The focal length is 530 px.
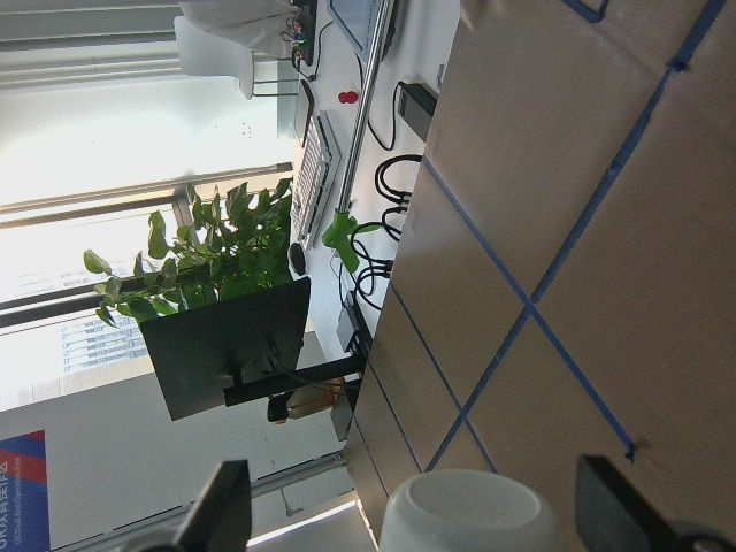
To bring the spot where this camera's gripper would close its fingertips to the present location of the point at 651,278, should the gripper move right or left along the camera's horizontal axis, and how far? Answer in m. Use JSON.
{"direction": "right", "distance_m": 0.192}

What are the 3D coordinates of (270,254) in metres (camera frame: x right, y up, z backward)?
(-0.554, 0.119, -2.974)

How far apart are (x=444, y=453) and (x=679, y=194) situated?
0.549 m

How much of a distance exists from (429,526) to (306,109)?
3.909 ft

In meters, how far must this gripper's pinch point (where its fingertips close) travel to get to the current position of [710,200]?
0.287

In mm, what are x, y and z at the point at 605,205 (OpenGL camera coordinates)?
(181, 55, -412)

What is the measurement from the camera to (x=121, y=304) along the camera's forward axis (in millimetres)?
2880

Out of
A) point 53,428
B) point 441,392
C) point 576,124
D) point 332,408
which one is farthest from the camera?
point 53,428

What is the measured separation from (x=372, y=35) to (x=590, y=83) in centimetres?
47.4

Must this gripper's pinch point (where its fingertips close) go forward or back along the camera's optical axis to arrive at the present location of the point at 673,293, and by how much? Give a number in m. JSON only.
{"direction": "forward", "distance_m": 0.214}

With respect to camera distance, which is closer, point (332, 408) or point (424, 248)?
point (424, 248)

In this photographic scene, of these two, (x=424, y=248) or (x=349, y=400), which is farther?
(x=349, y=400)

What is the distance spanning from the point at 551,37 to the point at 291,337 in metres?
0.864

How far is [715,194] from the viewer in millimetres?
330

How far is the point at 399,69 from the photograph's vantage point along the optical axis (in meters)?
0.806

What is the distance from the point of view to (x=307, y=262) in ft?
5.111

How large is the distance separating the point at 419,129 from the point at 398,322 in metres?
0.294

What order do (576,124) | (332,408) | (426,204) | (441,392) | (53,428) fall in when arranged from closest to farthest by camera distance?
(576,124)
(426,204)
(441,392)
(332,408)
(53,428)

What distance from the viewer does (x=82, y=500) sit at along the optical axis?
2.194 metres

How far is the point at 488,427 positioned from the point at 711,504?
29.1 centimetres

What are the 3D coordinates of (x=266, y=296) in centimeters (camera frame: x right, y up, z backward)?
(-19.6, -3.8, -100.8)

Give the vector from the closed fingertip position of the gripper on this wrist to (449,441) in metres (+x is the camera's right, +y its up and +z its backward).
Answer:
(0.101, -0.178, -0.606)

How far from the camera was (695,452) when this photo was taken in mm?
386

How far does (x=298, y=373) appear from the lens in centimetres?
119.8

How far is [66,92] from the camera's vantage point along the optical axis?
3124mm

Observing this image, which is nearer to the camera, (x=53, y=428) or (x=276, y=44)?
(x=276, y=44)

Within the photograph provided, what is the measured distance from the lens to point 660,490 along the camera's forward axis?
1.390 ft
